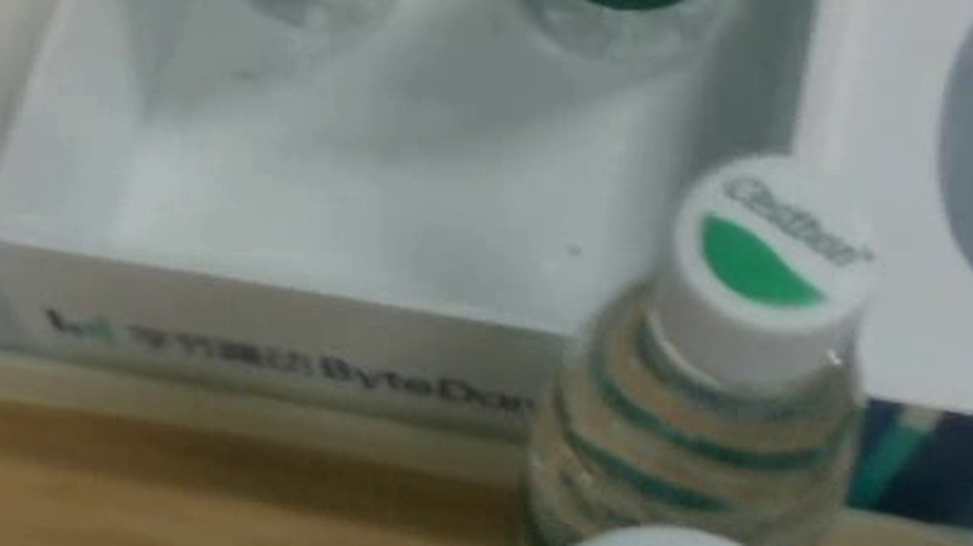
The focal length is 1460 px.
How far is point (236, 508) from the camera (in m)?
0.413
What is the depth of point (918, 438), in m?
0.348
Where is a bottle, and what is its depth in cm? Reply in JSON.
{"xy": [704, 406], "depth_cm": 24.5}
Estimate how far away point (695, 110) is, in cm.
44.9
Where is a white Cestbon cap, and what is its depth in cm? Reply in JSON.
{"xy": [763, 285], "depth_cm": 21.7}
